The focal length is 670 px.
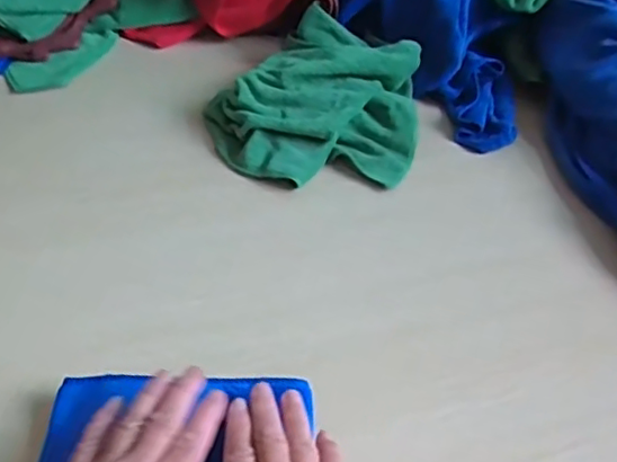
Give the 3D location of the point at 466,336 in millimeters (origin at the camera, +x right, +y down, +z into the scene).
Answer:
(126, 84, 532)

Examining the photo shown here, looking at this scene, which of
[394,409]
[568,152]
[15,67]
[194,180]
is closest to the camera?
[394,409]

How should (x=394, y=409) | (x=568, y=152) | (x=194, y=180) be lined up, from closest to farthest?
1. (x=394, y=409)
2. (x=194, y=180)
3. (x=568, y=152)

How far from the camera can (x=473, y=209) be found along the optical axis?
64.2cm

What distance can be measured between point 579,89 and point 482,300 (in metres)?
0.308

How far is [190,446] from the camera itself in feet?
1.265

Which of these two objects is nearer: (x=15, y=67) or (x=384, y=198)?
(x=384, y=198)

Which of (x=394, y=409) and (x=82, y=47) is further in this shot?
(x=82, y=47)

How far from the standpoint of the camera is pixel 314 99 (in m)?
0.713

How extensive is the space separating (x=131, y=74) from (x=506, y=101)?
0.429m

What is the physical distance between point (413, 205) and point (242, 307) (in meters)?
0.203

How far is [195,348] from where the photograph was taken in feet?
1.723

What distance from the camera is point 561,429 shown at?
0.478 metres

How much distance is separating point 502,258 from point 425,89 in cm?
27.0

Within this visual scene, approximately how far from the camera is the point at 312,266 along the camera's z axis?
0.587 metres

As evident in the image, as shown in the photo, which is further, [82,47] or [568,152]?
[82,47]

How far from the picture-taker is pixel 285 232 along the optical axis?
2.008ft

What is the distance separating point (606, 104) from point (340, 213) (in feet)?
0.997

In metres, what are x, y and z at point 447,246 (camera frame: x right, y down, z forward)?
(0.125, 0.014, 0.605)

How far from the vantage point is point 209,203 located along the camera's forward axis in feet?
2.045

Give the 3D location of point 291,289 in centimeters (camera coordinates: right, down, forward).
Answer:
(-1.5, 4.9, 56.9)

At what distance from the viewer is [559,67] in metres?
0.758

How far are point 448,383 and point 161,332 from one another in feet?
0.740
